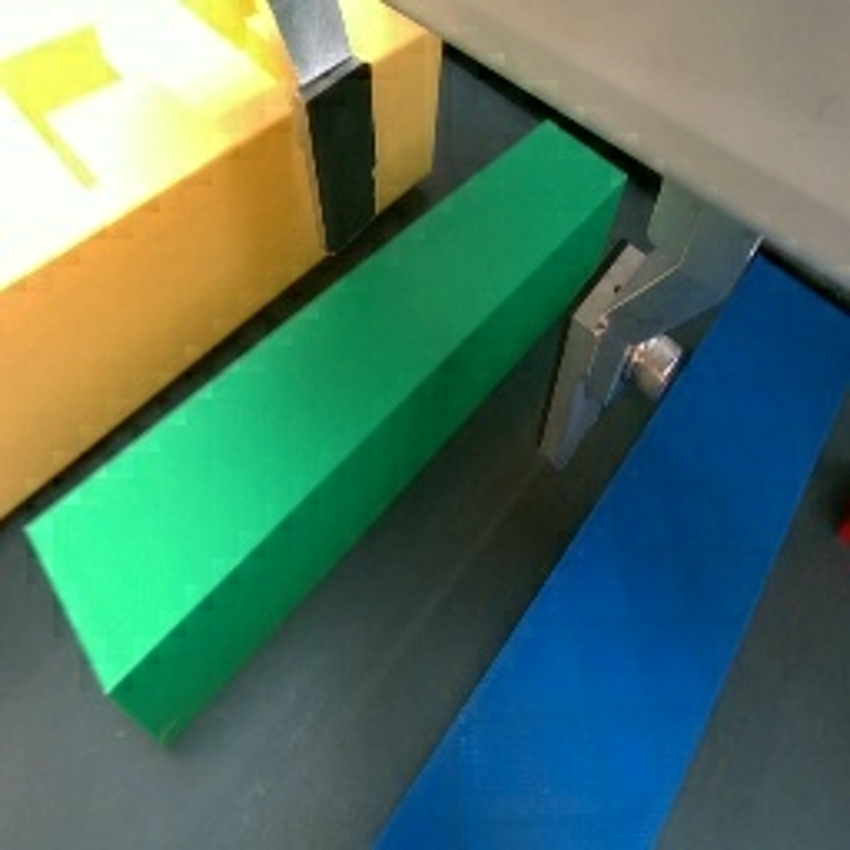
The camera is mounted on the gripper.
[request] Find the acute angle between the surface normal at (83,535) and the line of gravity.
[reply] about 1°
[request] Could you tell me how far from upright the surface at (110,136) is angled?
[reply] about 89°
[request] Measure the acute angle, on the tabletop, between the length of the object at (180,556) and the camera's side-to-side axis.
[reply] about 46°
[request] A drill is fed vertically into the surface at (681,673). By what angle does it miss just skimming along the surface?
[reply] about 90°
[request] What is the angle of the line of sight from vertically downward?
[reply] about 37°
